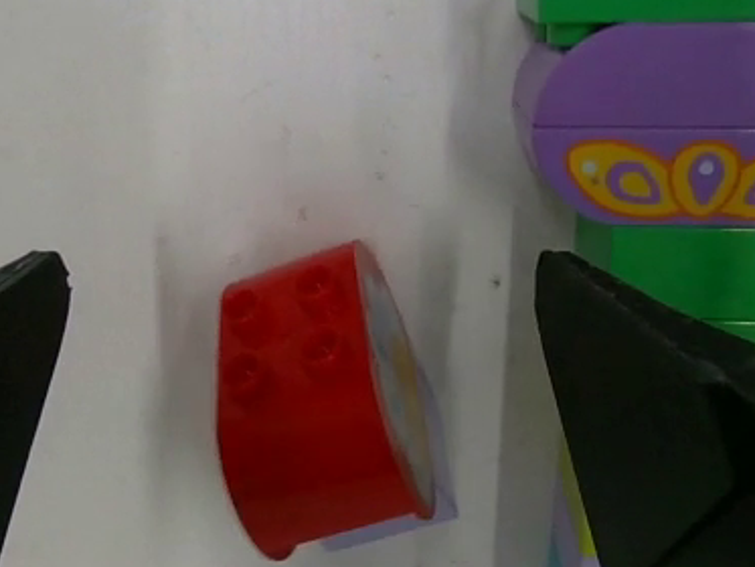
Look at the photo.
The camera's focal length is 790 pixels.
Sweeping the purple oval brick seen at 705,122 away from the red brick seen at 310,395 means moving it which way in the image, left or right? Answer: Right
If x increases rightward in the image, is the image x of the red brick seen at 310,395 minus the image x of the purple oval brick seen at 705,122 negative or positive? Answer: Negative
